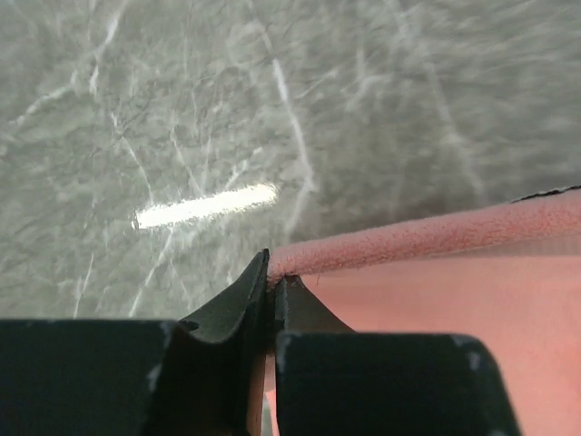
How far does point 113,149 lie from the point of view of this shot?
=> 0.272 meters
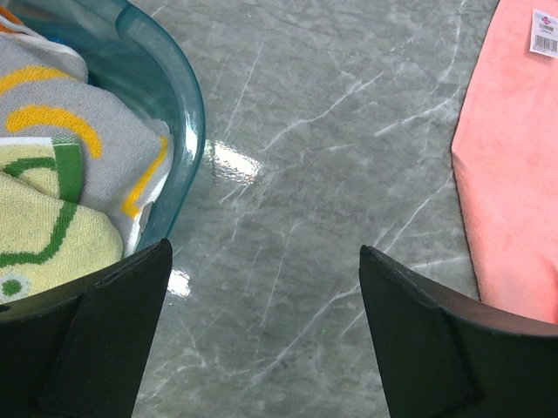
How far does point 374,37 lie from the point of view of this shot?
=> 0.303 meters
